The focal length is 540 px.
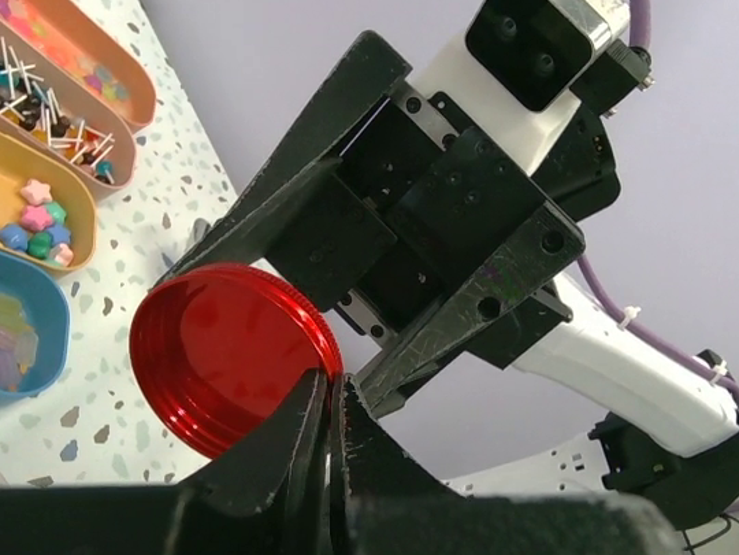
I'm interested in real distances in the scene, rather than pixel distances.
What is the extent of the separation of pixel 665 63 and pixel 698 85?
0.045 m

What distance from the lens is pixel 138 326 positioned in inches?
5.95

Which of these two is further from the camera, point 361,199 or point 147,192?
point 147,192

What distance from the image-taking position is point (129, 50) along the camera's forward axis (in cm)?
67.0

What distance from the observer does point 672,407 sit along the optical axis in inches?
14.74

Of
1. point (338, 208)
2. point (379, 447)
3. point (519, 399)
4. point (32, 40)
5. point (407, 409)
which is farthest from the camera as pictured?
point (407, 409)

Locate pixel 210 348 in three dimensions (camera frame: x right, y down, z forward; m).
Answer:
(-0.047, 0.021, 0.154)

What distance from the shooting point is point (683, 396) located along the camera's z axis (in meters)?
0.369

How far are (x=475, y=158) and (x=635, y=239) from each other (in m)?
0.554

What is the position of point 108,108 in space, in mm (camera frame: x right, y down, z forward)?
(-259, -167, 525)

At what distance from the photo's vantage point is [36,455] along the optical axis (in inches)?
14.71

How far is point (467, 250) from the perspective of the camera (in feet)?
0.693

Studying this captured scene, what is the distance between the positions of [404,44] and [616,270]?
1.324 ft

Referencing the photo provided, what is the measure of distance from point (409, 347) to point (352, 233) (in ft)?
0.205

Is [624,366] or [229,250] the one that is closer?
[229,250]

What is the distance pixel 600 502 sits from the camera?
33 millimetres

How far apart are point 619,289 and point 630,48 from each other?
566mm

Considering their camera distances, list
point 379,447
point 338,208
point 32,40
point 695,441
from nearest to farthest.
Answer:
1. point 379,447
2. point 338,208
3. point 695,441
4. point 32,40

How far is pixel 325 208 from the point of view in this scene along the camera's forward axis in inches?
8.72

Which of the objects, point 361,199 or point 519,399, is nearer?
point 361,199

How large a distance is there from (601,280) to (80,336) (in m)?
0.600

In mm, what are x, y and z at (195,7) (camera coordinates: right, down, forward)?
(-254, -391, 773)

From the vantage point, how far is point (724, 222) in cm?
64.0
